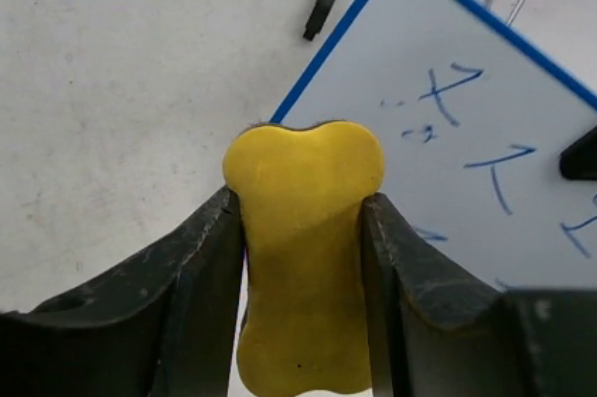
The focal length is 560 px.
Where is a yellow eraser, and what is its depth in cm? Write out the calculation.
Position in the image: (304, 167)
Endpoints: (301, 131), (316, 390)
Apparent size = √((316 − 301)² + (390 − 131)²) = 259 px
Real size ≈ 6.8 cm
Distance = focal length × real size ÷ apparent size = 560 × 6.8 ÷ 259 = 14.7 cm
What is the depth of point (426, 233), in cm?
33.4
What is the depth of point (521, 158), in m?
0.30
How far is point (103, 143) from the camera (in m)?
0.38
